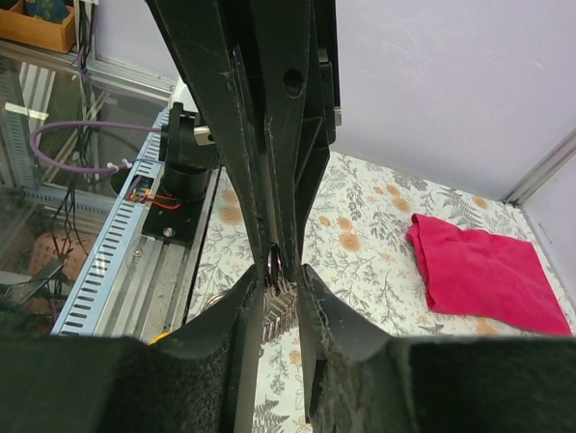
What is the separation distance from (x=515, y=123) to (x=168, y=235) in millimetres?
755

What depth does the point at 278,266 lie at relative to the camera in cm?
15.7

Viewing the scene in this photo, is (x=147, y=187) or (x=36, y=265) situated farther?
(x=147, y=187)

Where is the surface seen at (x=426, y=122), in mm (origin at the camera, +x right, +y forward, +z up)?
(300, 820, 203)

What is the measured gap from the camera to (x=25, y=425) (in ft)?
0.096

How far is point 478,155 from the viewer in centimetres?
87.6

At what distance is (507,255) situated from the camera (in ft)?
2.353

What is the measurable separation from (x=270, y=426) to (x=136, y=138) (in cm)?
48.8

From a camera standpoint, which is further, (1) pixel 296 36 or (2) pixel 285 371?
(2) pixel 285 371

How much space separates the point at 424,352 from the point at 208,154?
46.5 centimetres

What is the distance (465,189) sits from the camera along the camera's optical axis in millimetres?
953

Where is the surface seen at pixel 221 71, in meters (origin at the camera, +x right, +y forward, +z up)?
(-0.025, 0.139, 0.053)

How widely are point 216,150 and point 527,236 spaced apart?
72.4cm

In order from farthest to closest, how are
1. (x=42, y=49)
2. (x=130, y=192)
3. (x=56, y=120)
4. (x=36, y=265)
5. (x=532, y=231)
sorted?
(x=532, y=231)
(x=42, y=49)
(x=56, y=120)
(x=130, y=192)
(x=36, y=265)

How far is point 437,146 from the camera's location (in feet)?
2.836

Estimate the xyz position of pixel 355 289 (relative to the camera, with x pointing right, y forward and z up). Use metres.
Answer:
(0.101, 0.568, -0.110)

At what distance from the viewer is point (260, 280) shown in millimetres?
125

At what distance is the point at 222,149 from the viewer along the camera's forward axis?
0.491 ft

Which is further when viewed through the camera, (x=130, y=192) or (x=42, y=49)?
(x=42, y=49)

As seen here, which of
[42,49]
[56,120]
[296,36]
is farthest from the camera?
[42,49]

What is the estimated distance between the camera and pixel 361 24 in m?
0.683

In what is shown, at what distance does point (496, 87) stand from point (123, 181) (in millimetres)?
722

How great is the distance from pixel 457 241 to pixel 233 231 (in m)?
0.413
